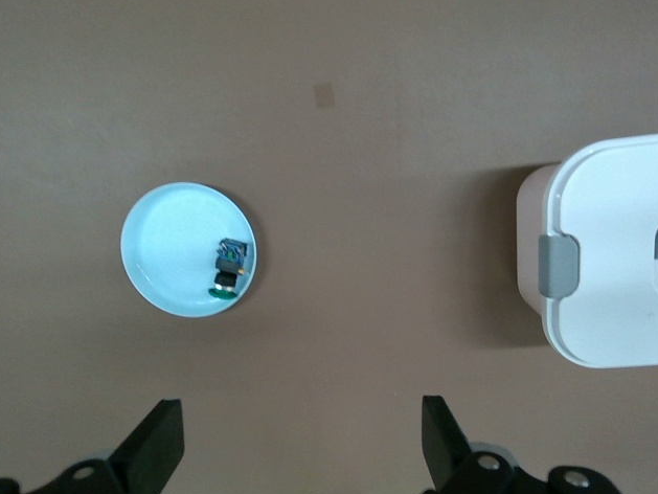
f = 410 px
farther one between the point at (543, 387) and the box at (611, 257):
the point at (543, 387)
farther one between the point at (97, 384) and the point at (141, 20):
the point at (97, 384)
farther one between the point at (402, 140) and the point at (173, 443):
the point at (402, 140)
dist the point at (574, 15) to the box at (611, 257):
12.5 in
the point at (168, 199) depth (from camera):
21.7 in
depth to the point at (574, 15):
19.8 in
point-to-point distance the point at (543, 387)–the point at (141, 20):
29.4 in
